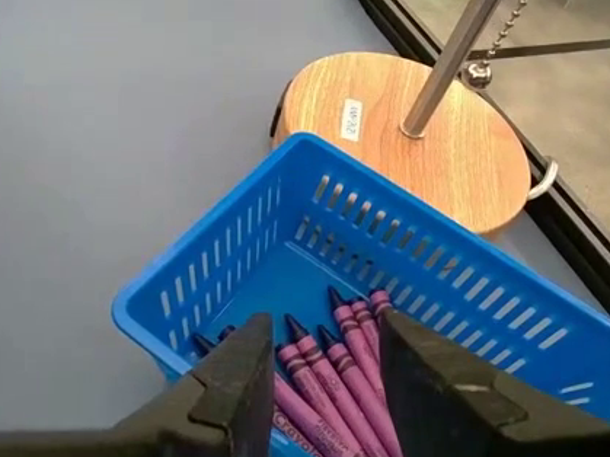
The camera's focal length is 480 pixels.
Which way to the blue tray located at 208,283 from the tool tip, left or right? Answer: Left.
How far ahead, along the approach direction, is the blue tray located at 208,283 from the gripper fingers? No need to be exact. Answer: Approximately 7 centimeters.
